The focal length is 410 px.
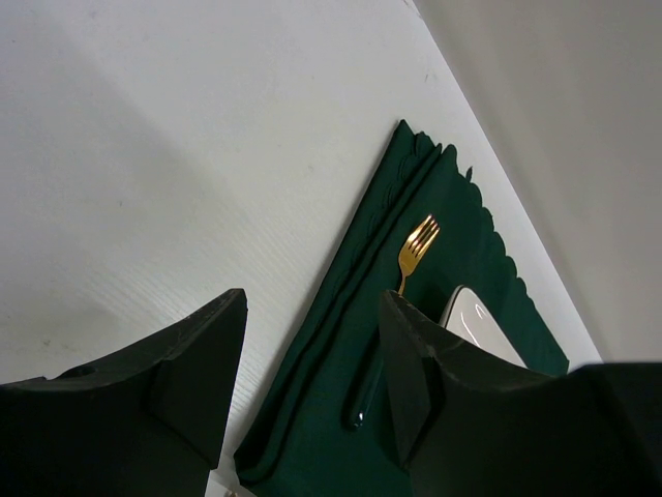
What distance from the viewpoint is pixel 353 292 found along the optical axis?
0.290 meters

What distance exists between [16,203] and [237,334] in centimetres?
11.5

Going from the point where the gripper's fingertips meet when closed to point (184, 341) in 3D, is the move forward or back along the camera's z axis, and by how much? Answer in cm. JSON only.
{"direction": "back", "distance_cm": 5.5}

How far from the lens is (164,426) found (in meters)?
0.077

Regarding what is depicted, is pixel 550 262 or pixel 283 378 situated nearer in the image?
pixel 283 378

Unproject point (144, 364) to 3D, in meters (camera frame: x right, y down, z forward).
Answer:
(-0.038, 0.022, 0.080)

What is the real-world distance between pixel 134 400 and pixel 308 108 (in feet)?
0.896

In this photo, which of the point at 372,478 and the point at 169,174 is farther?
the point at 372,478

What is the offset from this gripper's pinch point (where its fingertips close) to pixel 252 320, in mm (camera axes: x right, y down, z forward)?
(-42, 23, 88)

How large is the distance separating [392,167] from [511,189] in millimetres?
293

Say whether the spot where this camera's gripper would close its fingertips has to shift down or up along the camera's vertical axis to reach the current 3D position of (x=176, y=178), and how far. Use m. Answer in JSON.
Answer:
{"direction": "up", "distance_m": 0.057}

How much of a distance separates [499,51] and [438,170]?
0.709ft

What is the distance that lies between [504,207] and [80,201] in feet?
1.624

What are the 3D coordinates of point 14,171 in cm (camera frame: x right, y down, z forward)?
(-13.4, -3.5, 16.8)

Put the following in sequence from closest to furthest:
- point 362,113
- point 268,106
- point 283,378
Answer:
point 283,378
point 268,106
point 362,113

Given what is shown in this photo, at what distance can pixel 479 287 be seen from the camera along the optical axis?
0.428 meters

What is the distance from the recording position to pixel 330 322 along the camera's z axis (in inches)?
10.60

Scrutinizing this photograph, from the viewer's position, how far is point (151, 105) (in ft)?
0.707

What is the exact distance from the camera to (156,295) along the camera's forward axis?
0.660 feet

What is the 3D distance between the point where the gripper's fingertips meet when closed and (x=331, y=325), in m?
0.124

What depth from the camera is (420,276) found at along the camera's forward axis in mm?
355

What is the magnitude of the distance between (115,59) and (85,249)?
0.101 meters

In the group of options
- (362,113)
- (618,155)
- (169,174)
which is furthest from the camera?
(618,155)

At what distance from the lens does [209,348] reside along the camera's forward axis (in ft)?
0.344

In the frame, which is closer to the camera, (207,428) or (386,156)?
(207,428)

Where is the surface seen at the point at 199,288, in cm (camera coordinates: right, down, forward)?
(-7.3, 1.8, 21.8)

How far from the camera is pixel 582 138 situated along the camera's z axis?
51.6 centimetres
